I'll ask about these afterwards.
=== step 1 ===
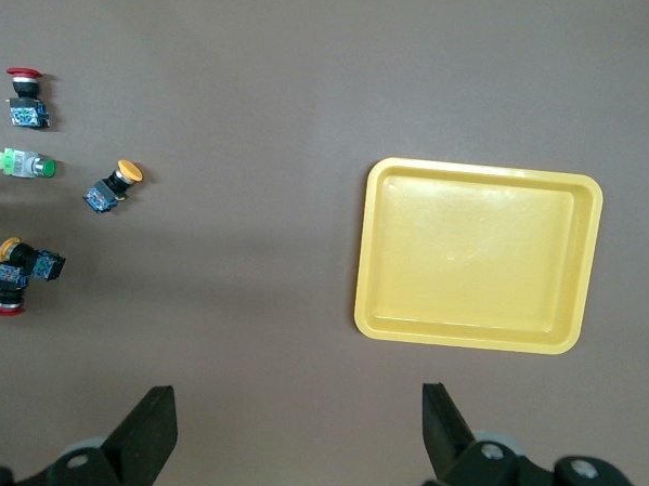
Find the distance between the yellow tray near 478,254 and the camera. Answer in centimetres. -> 62.6
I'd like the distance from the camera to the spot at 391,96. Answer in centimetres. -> 59.8
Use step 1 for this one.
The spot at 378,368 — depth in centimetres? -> 65.2
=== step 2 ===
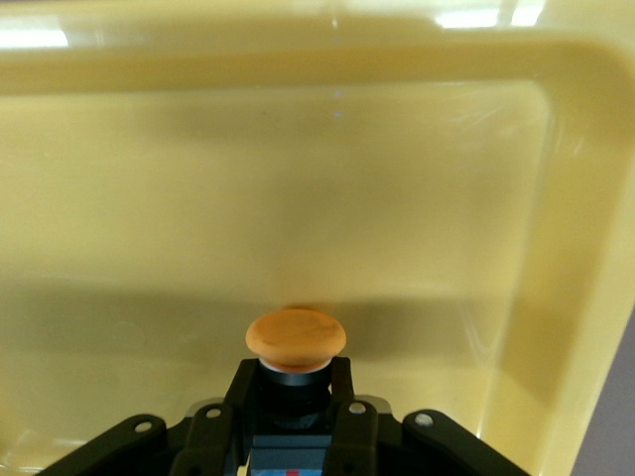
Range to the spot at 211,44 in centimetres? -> 11.8
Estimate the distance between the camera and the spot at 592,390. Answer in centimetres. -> 14.7
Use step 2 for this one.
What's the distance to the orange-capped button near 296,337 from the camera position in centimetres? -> 14.4
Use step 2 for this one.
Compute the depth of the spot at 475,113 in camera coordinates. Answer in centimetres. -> 12.9
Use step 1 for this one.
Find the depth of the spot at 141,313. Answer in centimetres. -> 64.8
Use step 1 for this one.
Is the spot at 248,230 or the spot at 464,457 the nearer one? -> spot at 464,457
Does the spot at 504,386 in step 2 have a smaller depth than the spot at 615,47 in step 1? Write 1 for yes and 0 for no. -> 1
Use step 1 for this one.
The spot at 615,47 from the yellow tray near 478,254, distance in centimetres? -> 34.9
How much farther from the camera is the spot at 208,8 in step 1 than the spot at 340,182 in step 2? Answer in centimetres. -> 44.4
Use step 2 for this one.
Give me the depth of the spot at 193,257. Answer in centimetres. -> 16.1
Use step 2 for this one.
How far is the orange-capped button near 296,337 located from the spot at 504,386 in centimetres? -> 10.3
